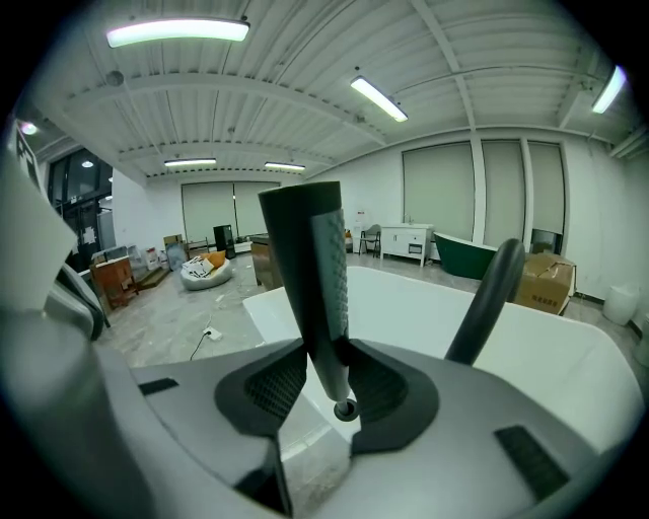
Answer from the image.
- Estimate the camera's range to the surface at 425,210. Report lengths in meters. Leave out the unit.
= 2.94
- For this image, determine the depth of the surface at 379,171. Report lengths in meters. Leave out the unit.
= 3.53
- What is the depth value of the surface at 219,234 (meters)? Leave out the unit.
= 3.88
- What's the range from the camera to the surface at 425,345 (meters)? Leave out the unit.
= 0.63
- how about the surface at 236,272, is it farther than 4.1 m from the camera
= No.
